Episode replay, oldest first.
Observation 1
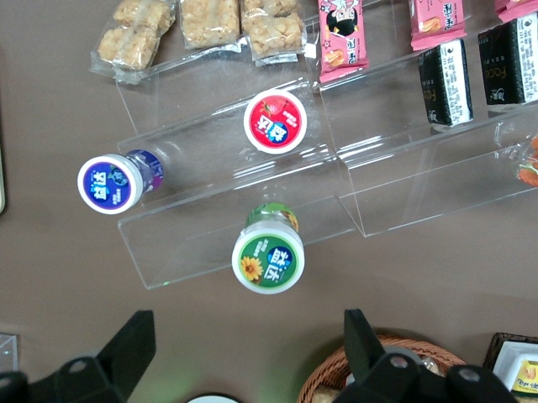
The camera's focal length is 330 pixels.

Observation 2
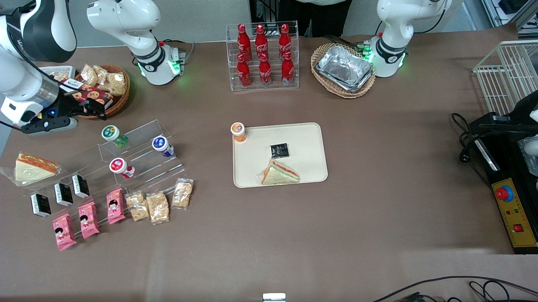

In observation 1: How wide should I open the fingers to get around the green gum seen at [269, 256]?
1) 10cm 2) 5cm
2)
